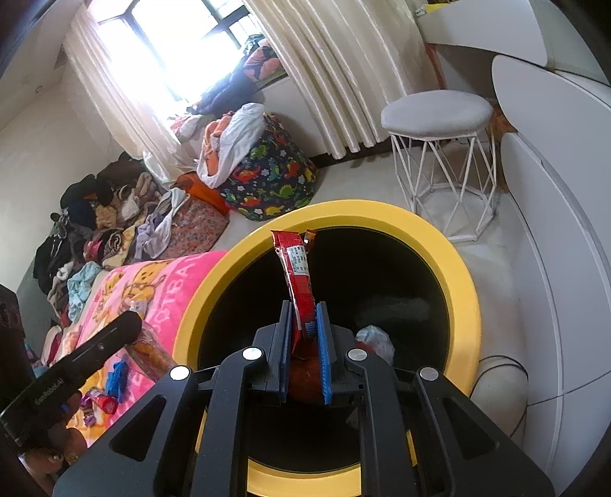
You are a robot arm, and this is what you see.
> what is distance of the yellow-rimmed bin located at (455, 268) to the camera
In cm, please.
Close to 13.6 centimeters.
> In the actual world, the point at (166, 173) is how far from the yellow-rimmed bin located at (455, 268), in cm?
192.1 centimeters or so.
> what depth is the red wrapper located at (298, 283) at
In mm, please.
Depth: 129 millimeters.
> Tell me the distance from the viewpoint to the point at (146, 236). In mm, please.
Somewhere near 1249 millimeters.
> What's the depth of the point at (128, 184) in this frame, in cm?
Roughly 140.0 centimeters.
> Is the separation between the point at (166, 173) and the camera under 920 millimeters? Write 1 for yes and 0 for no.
0
